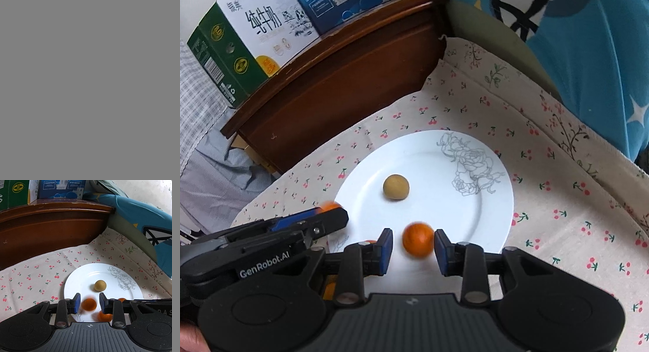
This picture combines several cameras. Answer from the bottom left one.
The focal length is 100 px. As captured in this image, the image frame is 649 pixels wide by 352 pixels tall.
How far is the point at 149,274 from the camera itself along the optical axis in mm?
269

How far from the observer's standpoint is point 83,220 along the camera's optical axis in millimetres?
328

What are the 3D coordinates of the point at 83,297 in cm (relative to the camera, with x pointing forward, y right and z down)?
(21.7, -0.5, 7.3)

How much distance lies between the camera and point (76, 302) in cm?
11.2

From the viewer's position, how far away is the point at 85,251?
0.359 m

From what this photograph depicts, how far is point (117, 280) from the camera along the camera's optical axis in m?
0.274

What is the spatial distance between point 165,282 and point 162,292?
0.125 ft

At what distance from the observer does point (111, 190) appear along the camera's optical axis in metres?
0.346

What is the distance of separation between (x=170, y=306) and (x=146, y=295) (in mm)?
206

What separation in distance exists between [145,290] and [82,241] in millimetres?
296

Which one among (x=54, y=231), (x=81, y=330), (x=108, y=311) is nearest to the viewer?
(x=81, y=330)

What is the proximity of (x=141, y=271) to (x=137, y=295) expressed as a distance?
0.094m

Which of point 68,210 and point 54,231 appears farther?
point 54,231

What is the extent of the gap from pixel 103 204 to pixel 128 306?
1.296 feet

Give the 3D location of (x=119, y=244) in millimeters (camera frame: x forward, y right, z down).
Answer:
(335, 118, -79)

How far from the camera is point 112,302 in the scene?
103mm

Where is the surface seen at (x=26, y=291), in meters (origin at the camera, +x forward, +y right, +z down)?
(0.201, -0.144, 0.060)

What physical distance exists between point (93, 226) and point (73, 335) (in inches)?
14.84

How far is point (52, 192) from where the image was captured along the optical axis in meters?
0.388

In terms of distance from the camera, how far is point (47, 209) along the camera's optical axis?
230mm

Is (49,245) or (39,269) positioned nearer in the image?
(39,269)

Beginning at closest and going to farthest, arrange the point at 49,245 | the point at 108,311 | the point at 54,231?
the point at 108,311, the point at 54,231, the point at 49,245

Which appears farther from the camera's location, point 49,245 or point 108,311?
point 49,245
